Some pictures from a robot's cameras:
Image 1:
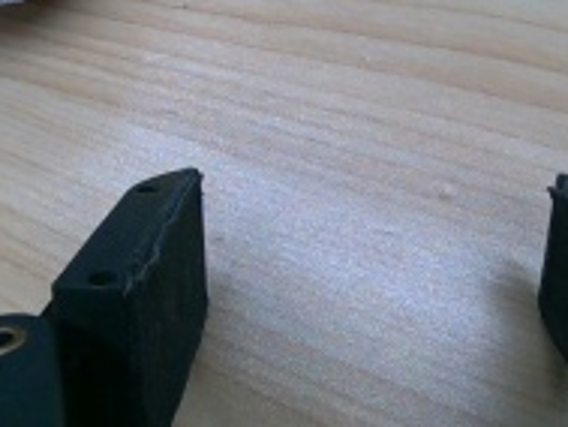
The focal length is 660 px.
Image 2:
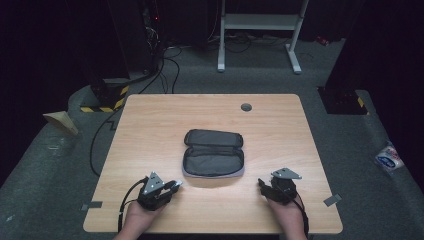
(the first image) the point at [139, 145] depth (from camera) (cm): 12
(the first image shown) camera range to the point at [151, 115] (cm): 13
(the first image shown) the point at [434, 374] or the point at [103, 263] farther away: point at [434, 374]
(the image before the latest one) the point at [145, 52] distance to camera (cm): 13
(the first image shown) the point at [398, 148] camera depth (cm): 12
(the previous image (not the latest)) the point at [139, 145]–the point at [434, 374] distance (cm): 7
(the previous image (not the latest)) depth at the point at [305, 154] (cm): 12
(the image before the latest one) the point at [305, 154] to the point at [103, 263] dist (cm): 6
